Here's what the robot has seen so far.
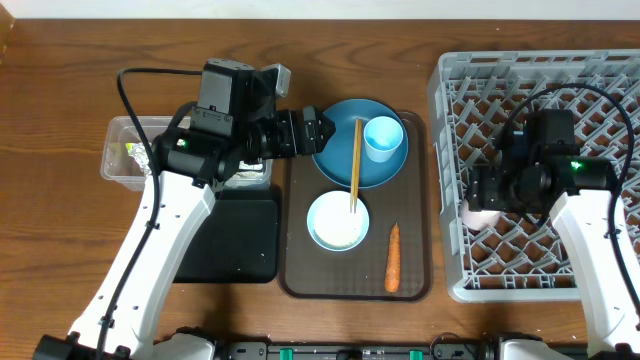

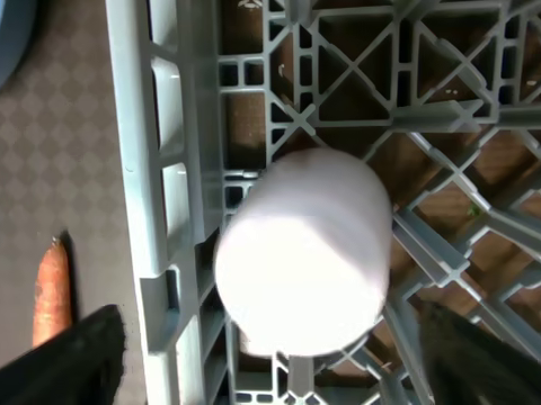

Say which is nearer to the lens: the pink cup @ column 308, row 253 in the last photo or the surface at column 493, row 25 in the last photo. pink cup @ column 308, row 253 in the last photo
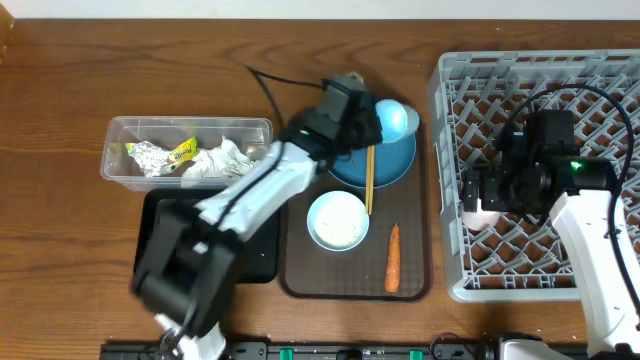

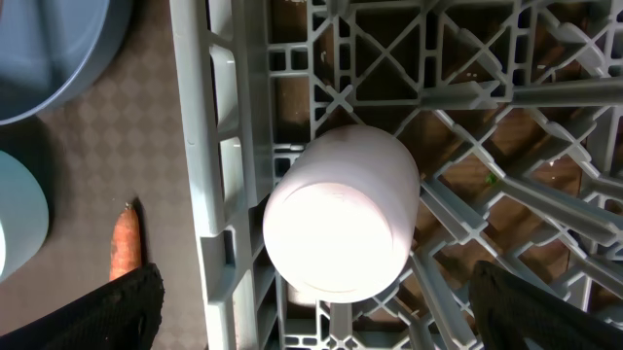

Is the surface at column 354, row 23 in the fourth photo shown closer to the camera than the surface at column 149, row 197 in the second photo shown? No.
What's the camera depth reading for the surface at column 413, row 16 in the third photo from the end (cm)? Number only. 17.7
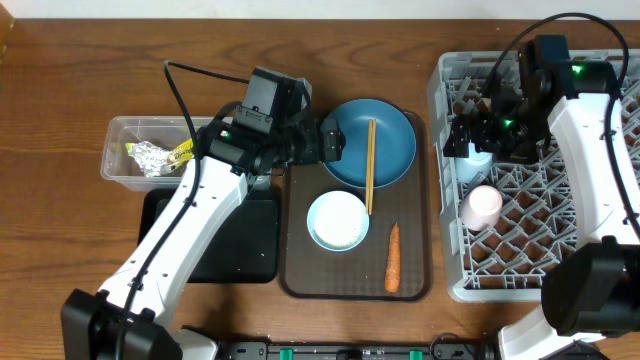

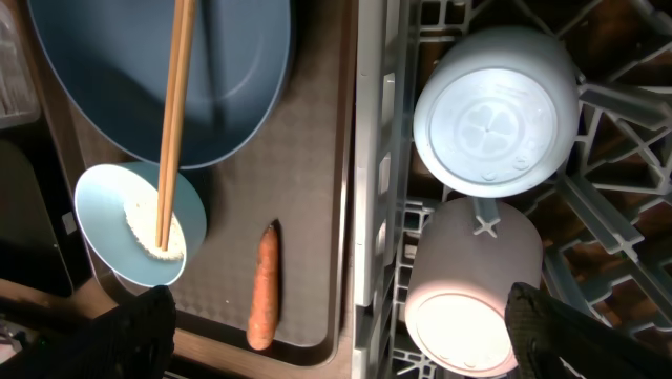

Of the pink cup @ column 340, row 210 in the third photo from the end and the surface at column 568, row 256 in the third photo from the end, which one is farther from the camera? surface at column 568, row 256 in the third photo from the end
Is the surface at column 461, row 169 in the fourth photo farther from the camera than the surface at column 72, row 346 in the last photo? Yes.
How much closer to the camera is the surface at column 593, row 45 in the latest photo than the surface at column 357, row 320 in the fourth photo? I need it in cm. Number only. 4.5
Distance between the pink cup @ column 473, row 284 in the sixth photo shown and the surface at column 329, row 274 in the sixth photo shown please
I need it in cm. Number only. 16.5
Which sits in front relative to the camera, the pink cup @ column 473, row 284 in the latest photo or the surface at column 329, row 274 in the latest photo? pink cup @ column 473, row 284 in the latest photo
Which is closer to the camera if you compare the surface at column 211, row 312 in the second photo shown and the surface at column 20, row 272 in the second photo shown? surface at column 211, row 312 in the second photo shown
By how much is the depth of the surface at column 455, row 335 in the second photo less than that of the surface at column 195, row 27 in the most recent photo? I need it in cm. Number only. 17.9
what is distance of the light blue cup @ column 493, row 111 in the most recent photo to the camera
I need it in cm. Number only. 14.3
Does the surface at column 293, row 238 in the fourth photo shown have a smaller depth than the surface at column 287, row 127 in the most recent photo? Yes.
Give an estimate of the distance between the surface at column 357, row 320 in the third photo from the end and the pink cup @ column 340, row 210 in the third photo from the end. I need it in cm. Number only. 15.7
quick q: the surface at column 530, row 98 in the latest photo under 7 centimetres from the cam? No.
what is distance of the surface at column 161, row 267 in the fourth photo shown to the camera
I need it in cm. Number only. 24.5
